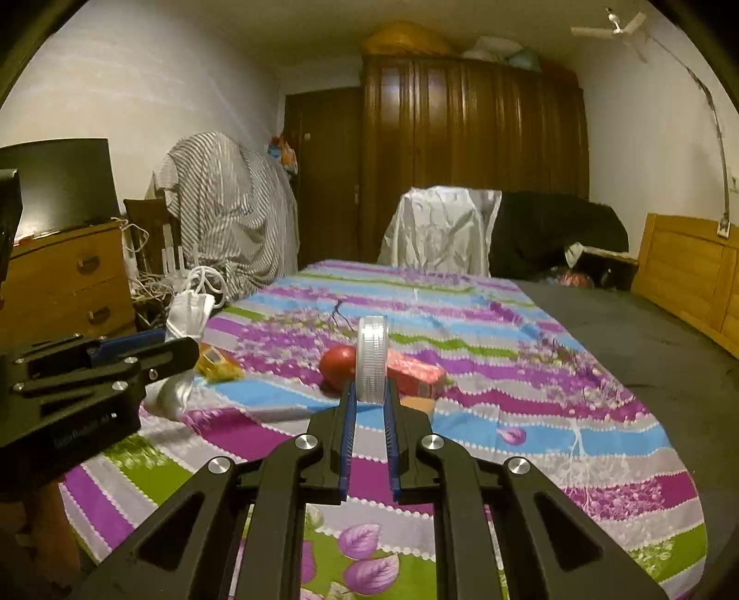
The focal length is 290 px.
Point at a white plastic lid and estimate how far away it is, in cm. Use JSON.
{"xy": [372, 365], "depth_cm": 11.0}
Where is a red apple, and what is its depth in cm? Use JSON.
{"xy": [337, 363], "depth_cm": 39.0}
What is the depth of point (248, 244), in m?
1.52
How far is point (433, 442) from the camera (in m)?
0.07
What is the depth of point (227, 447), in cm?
25.9
